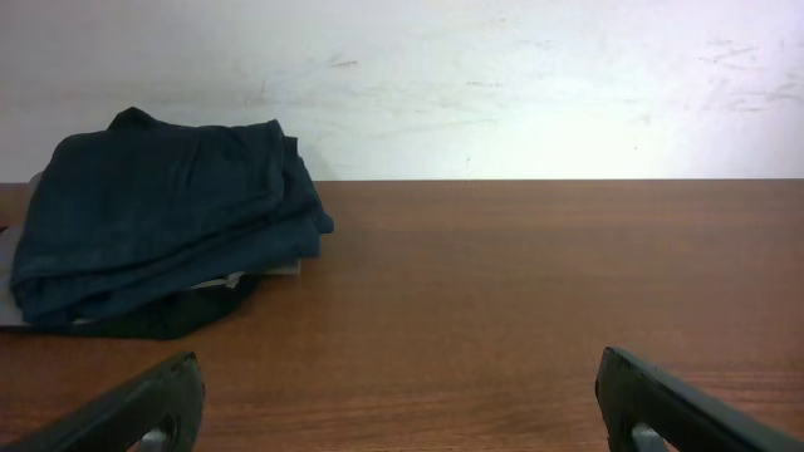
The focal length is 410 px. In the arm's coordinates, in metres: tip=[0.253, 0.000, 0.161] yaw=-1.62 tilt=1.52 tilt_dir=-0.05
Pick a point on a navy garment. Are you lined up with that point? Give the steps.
Navy garment: at (173, 206)
Going straight down, the gripper lands: below the image
Offset right in the image ~ -0.222 m
Offset up in the image ~ 0.284 m
Image right, in the arm's axes = (cos(yaw), sin(yaw)) = (cos(-1.62), sin(-1.62)) = (-0.049, -0.999)
Image up, in the arm's axes = (-sin(yaw), cos(yaw)) = (0.999, -0.049)
Move = offset right * image right + offset up * image up = -0.222 * (-0.049, -0.999) + 0.284 * (0.999, -0.049) = (0.295, 0.208) m
Goal = tip + move = (0.253, 0.000) + (0.295, 0.208) = (0.548, 0.208) m
Distance to move = sqrt(0.295**2 + 0.208**2) = 0.361 m
Lined up (within 0.02 m)? 0.361 >= 0.02, so no
